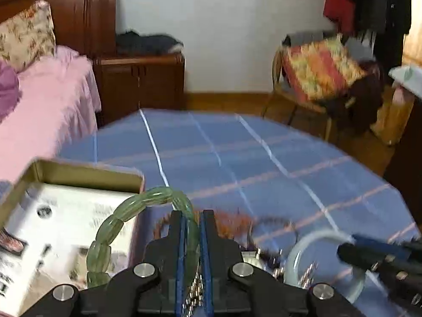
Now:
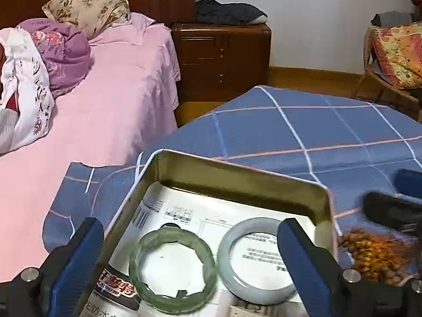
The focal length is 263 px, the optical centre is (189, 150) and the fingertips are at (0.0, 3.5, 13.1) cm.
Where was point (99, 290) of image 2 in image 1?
out of view
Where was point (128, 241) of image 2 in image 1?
[16, 217]
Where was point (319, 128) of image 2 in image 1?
[178, 140]
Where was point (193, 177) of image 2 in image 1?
[61, 176]
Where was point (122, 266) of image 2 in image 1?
[13, 231]
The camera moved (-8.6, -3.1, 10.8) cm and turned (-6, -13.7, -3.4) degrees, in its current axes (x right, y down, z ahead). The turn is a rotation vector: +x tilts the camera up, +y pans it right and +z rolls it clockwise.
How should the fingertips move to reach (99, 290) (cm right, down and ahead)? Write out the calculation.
In image 1: out of view, so can't triangulate
Estimated depth ≈ 15.4 cm
Right of the camera ≈ -6.1 cm
Down from the camera ≈ 9.5 cm
From the fingertips = (right, down, depth) - fingertips = (-6.1, 9.5, 15.4) - (0.0, 3.5, 13.1) = (-6.1, 6.0, 2.3) cm
Is that point where the fingertips would close? no
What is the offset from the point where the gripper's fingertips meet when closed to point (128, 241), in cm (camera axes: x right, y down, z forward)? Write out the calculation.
In image 1: (16, 217)
Lens distortion: too large to triangulate
Estimated depth ≈ 18.5 cm
Right of the camera ≈ -4.6 cm
Down from the camera ≈ 6.8 cm
From the fingertips = (right, down, depth) - fingertips = (-4.6, 6.8, 18.5) - (0.0, 3.5, 13.1) = (-4.6, 3.3, 5.4) cm
Is that point where the fingertips would close? no
